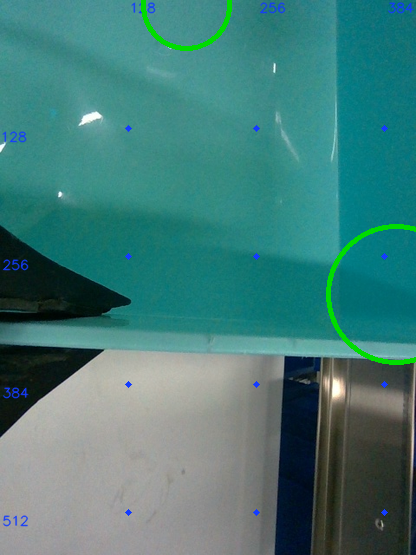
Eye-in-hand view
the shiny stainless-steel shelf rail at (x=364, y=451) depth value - 36.0 cm
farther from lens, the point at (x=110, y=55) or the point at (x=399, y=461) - the point at (x=399, y=461)
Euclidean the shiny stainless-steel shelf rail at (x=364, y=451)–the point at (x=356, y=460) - 1.6 cm
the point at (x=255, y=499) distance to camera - 45.1 cm
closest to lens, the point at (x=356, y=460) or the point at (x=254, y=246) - the point at (x=254, y=246)
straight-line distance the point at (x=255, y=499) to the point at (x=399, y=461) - 20.9 cm
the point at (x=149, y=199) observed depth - 17.4 cm
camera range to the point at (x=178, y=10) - 18.6 cm
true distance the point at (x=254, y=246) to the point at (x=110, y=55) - 12.1 cm
